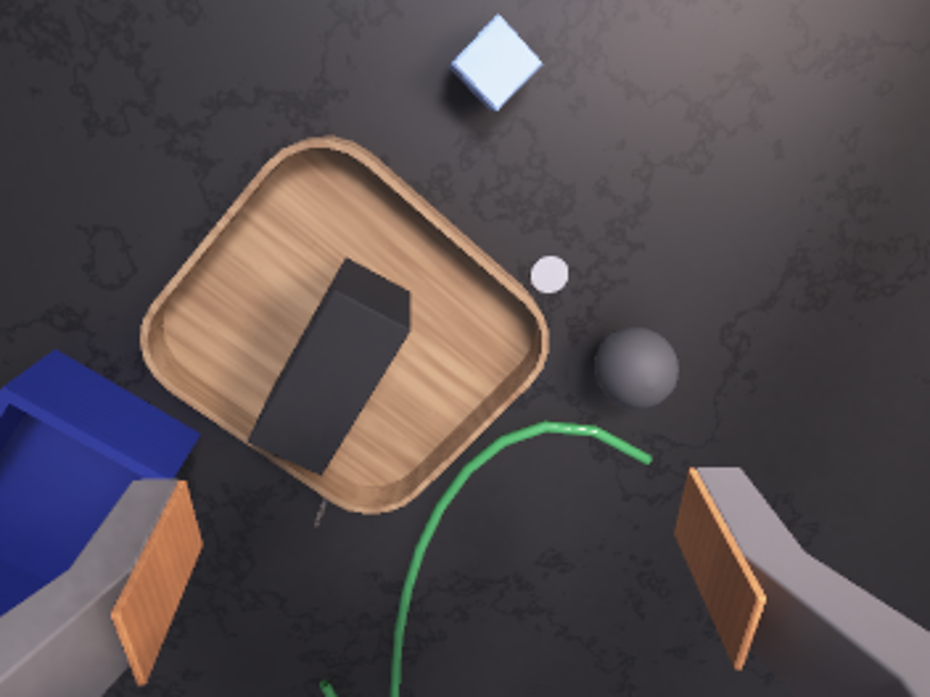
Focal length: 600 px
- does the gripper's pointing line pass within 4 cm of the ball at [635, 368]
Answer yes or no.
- No
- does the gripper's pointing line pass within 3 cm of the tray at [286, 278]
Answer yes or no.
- No
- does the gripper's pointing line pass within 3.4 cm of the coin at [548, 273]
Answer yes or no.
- No
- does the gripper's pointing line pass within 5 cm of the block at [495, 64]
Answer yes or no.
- No
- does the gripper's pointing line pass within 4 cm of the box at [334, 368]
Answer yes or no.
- No
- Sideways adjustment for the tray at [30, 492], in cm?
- Left: 22 cm
